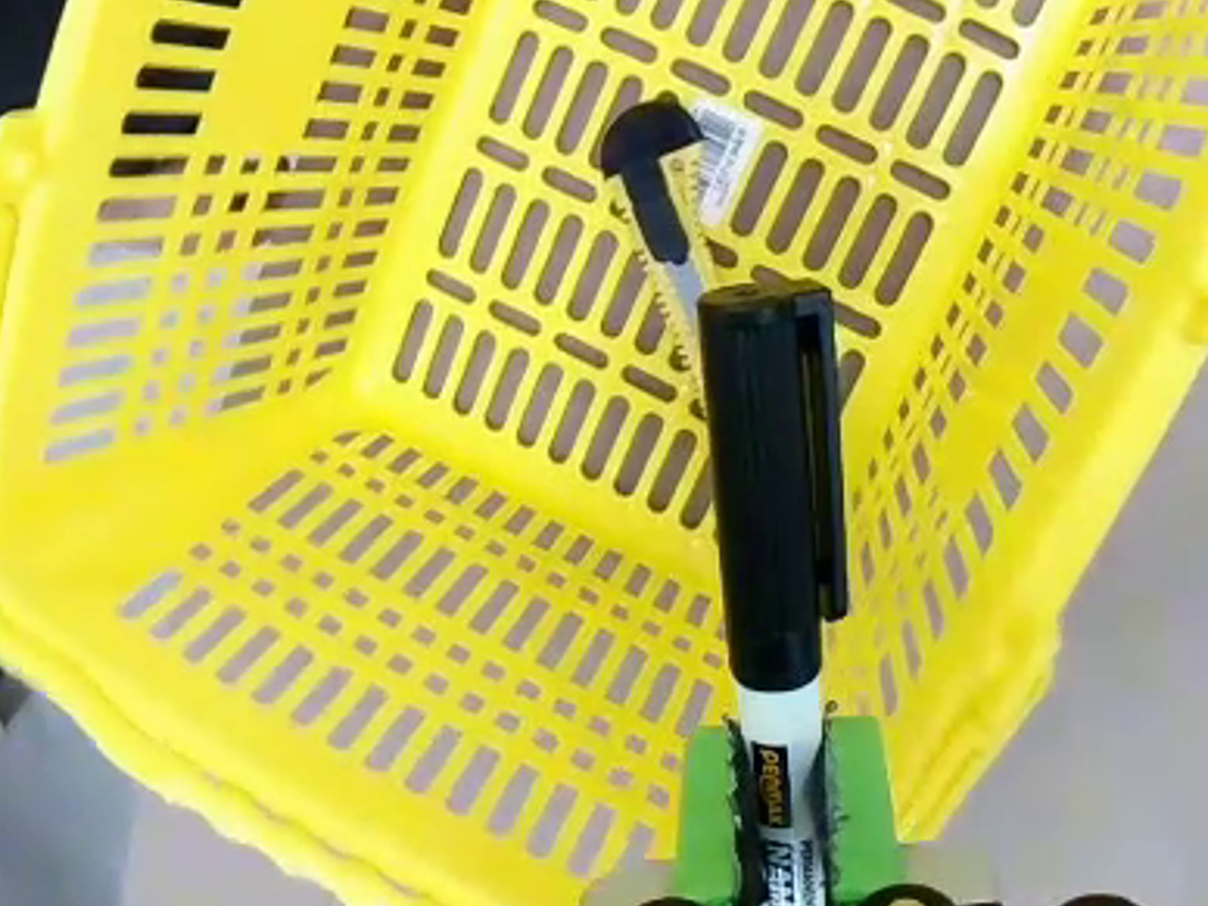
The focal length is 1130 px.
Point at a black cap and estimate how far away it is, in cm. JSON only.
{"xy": [764, 334], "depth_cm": 12.2}
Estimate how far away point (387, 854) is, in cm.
26.4
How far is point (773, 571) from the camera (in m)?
0.130
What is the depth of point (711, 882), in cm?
11.5
